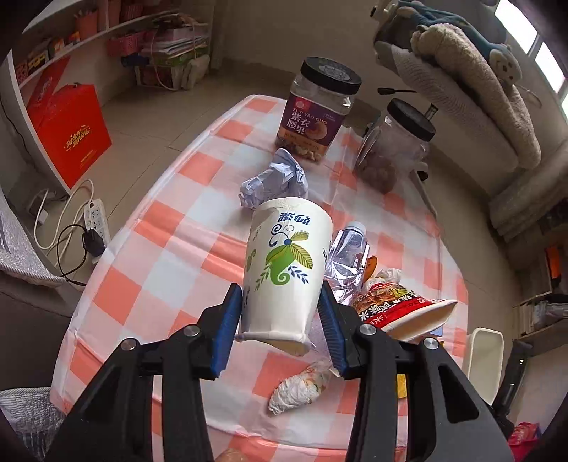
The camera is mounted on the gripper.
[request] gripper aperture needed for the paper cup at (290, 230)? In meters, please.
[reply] 0.041m
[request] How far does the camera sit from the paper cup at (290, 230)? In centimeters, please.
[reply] 11.3cm
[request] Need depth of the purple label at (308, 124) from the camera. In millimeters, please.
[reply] 308mm
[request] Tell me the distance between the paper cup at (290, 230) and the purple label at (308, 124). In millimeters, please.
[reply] 261mm
